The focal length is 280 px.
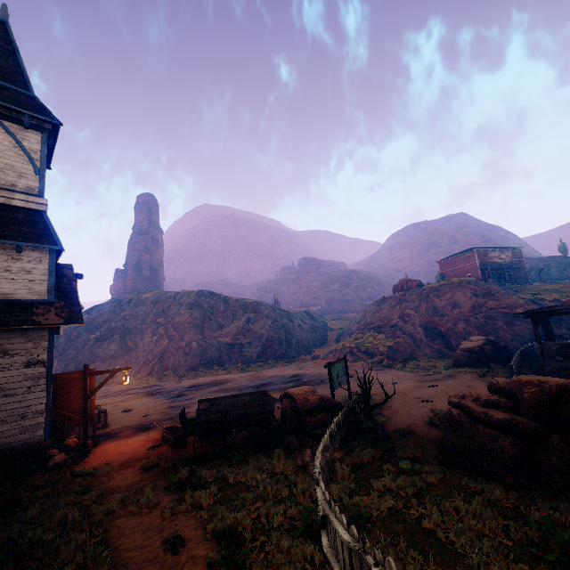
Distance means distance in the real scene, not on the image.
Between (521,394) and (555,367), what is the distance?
10.4 metres

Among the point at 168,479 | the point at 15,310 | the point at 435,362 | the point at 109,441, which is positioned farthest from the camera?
the point at 435,362

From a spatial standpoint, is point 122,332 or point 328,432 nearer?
point 328,432

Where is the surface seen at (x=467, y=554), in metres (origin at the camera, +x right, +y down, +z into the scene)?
(2.96, 4.38, 4.63)

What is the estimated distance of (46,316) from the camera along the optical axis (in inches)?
400

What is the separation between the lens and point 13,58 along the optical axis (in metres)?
12.5

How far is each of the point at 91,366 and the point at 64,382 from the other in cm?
3548

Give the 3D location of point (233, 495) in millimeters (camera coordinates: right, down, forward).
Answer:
(-1249, 5136, 6949)

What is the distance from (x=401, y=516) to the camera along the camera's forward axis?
18.8 feet

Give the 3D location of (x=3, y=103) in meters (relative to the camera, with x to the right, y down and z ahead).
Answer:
(-10.78, -6.93, 10.90)

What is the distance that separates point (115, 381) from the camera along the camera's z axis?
33.6 meters

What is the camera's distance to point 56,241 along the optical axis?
36.6 ft

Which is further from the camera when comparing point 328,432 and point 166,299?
point 166,299

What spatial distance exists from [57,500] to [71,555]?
9.37 ft

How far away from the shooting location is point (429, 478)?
6.85 m

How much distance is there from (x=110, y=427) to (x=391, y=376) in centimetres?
1790

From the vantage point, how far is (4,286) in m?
9.99

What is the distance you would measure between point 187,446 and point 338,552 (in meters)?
8.00

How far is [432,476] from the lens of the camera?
6.97 meters

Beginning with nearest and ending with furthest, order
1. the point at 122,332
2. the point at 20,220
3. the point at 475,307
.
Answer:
1. the point at 20,220
2. the point at 475,307
3. the point at 122,332

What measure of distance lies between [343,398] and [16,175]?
58.4 feet

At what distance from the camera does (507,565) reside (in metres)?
4.36

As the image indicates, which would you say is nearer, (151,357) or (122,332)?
(151,357)
